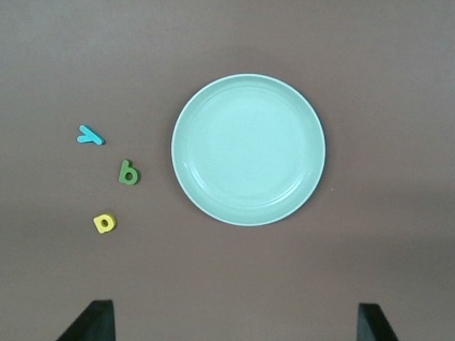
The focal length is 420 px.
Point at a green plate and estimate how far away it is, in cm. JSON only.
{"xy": [248, 149], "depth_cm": 55.7}
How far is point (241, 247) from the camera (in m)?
0.586
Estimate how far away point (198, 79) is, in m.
0.545
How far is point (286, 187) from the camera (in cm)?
56.4
